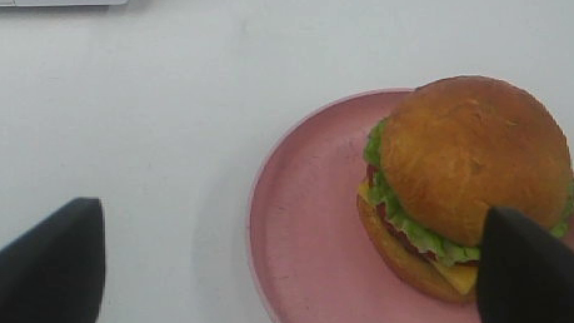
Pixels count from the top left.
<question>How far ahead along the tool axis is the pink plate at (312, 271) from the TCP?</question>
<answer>20.4cm</answer>
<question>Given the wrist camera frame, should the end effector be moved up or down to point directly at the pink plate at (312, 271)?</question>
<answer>down</answer>
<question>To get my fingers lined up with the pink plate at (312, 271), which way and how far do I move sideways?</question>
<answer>1.1cm to the right</answer>
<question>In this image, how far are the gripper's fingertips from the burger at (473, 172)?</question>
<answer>20.7cm</answer>
